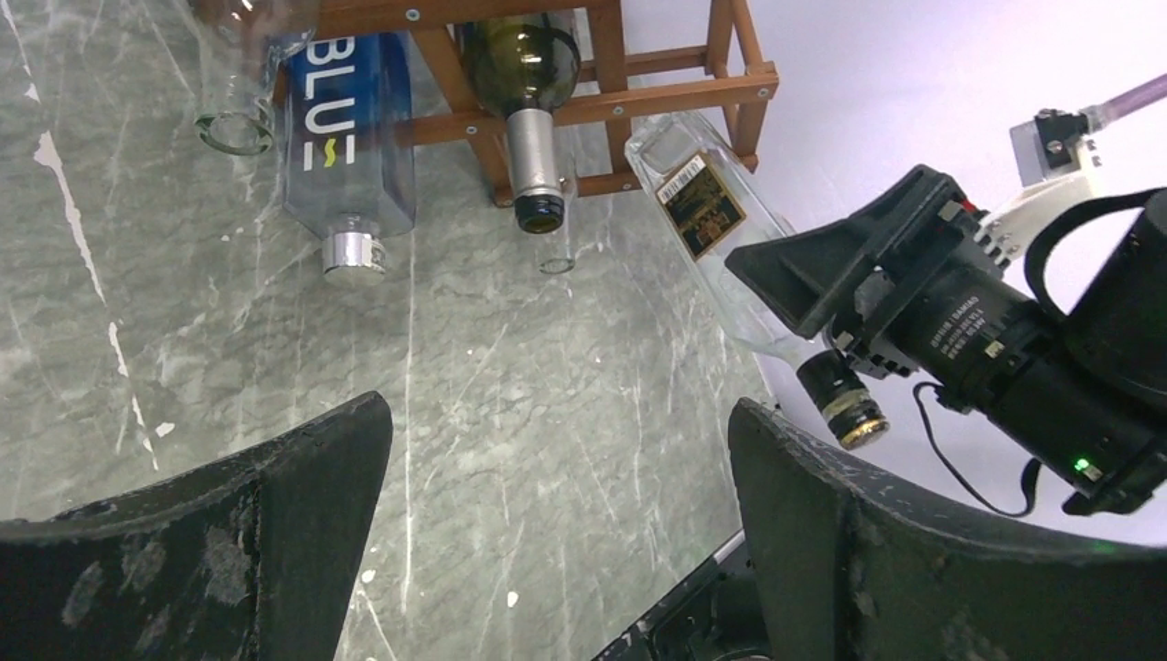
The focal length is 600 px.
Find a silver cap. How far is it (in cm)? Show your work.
Location: (354, 251)
Edges: (324, 259), (384, 259)
Span in the image = 384 − 324 = 60 px
Physical span ≈ 3.2 cm
Depth = focal length × physical span / span in the image = 600 × 3.2 / 60 = 32.0 cm
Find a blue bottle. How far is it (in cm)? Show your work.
Location: (350, 196)
Edges: (285, 159), (412, 159)
Span in the image = 412 − 285 = 127 px
Physical span ≈ 7.2 cm
Depth = focal length × physical span / span in the image = 600 × 7.2 / 127 = 34.0 cm
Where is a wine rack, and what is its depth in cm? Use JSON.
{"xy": [739, 92], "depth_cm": 41.7}
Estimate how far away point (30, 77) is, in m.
0.327
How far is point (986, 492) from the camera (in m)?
0.637
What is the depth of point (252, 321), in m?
0.363
